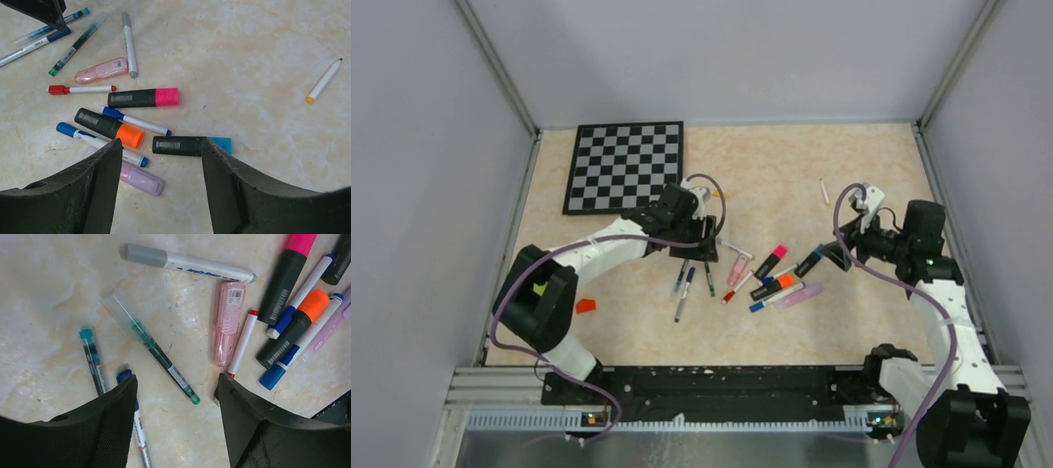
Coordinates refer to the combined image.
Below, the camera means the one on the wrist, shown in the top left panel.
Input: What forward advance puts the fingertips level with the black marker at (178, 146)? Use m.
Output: 0.075
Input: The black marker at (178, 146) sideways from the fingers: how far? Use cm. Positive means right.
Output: +1.8
